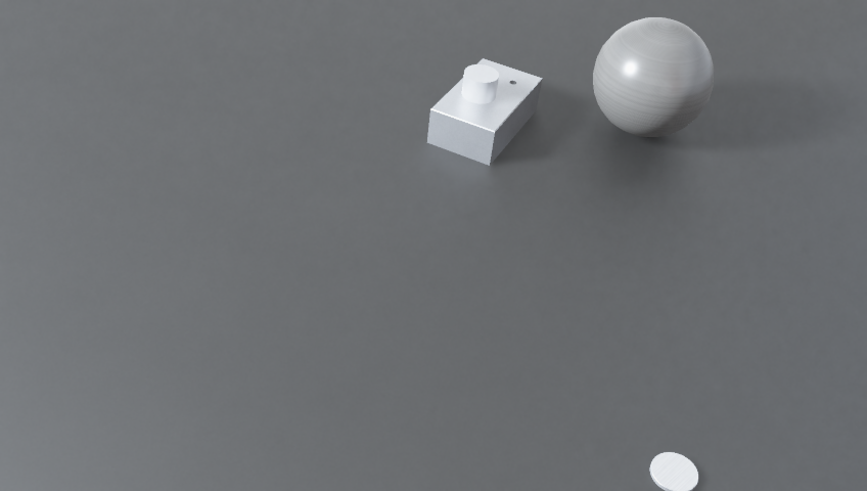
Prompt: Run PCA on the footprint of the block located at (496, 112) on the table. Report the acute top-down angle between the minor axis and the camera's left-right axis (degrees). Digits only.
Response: 23

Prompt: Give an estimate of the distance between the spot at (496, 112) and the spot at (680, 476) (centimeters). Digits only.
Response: 22.9

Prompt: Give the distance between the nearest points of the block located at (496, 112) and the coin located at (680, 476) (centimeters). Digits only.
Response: 19.9

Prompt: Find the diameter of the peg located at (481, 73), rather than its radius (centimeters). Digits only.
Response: 1.9

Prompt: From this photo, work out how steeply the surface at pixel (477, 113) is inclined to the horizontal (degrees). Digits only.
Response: 0

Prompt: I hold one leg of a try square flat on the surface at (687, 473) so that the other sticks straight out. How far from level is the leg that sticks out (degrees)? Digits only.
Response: 90

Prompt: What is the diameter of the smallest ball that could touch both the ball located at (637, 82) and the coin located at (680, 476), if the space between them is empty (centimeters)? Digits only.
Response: 20.8

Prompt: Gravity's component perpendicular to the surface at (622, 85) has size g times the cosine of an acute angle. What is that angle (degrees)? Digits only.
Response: 77

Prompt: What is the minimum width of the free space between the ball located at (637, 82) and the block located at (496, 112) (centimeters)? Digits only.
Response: 2.9

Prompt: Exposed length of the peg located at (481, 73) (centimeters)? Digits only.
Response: 1.3

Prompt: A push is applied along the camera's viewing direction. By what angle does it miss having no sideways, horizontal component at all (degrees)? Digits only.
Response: 50

